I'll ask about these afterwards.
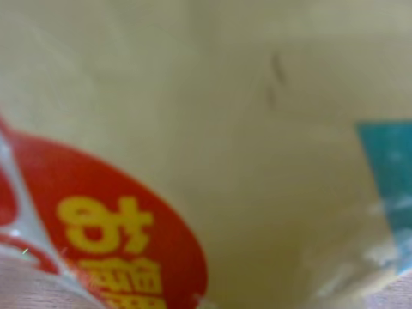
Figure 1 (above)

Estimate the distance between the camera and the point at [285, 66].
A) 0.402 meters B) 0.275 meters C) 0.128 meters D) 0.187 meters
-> C
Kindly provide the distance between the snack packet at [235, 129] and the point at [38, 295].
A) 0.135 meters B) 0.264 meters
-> A
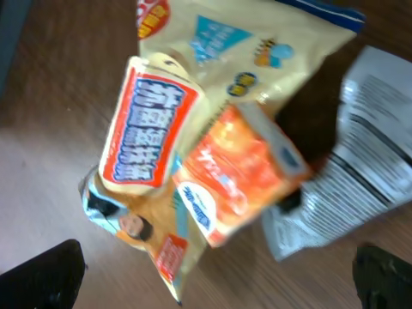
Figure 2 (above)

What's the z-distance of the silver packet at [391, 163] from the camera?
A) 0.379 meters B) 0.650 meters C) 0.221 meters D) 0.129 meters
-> D
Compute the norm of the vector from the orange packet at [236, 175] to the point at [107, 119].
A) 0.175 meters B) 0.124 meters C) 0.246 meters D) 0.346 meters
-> A
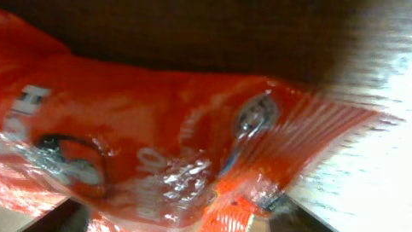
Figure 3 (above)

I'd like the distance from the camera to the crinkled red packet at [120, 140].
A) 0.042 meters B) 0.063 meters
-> B
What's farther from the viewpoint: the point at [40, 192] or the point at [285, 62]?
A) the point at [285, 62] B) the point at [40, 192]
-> B
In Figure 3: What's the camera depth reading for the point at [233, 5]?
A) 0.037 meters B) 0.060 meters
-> B
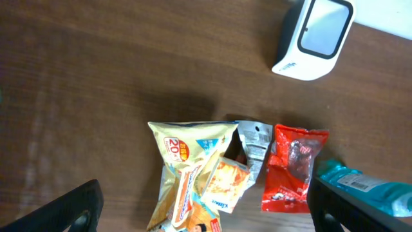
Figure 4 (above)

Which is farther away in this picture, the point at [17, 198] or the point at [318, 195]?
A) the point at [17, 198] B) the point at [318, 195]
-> A
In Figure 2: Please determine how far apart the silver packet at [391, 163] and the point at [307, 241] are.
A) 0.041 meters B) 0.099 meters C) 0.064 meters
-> C
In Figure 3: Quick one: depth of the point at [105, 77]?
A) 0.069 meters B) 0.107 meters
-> A
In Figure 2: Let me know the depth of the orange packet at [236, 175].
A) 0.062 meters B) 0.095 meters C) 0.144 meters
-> C
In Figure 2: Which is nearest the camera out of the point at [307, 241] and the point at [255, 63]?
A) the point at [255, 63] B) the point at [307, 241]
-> A
